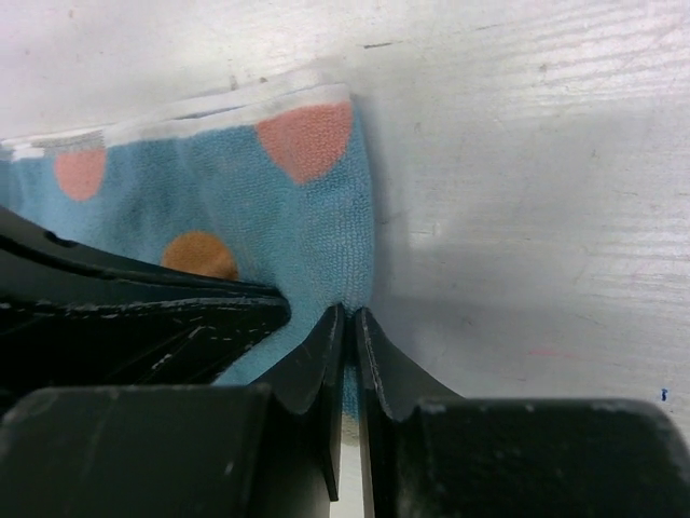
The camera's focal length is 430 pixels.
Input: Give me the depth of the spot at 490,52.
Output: Around 12.7 centimetres.
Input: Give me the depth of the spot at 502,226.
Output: Around 13.9 centimetres.
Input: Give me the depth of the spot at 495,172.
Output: Around 13.6 centimetres.
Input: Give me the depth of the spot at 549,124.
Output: Around 12.5 centimetres.
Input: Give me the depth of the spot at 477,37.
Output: Around 12.7 centimetres.
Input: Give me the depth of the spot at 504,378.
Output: Around 15.4 centimetres.
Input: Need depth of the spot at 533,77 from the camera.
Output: Around 12.4 centimetres.
